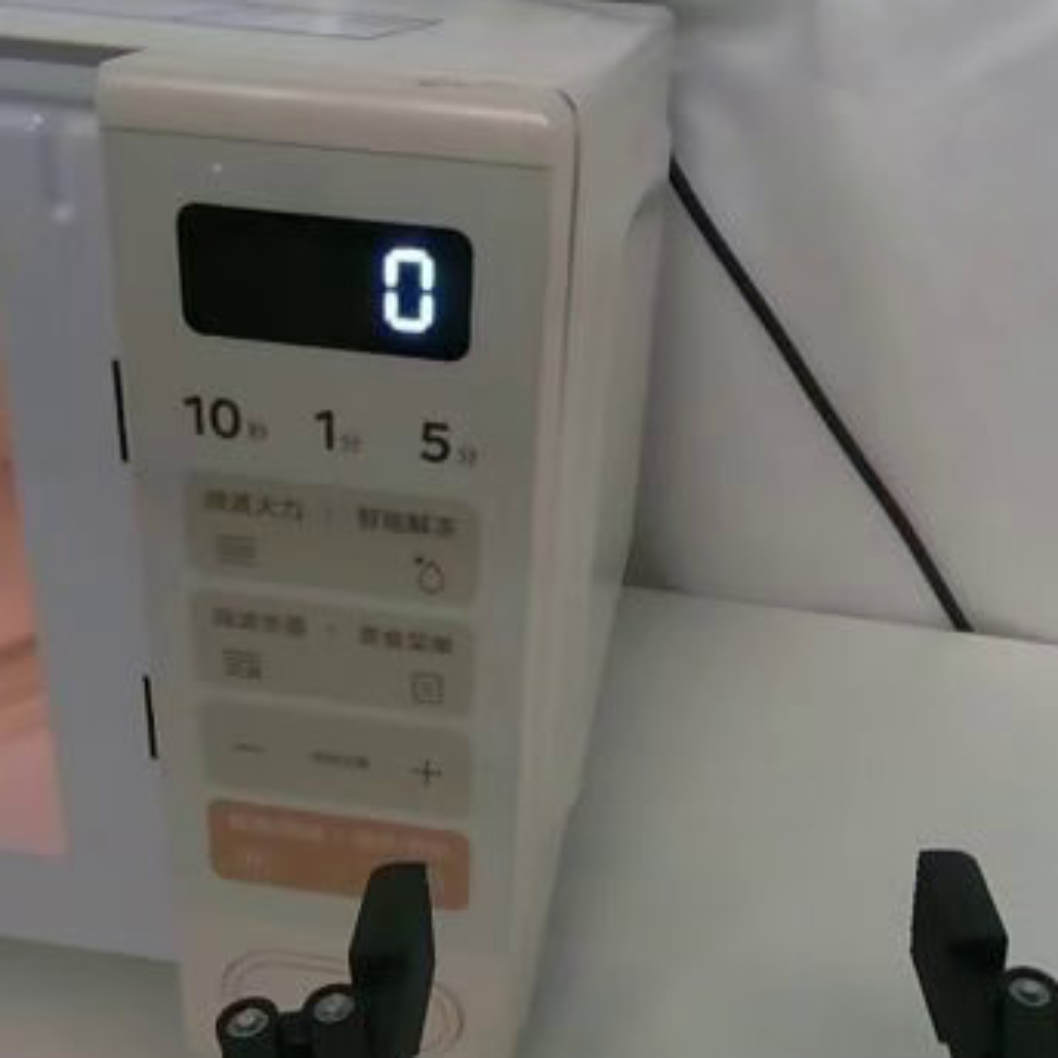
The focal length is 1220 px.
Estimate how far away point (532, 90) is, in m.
0.210
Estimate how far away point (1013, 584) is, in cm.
55.5
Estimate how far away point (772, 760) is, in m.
0.471
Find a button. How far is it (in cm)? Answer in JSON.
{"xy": [263, 748], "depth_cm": 26.3}
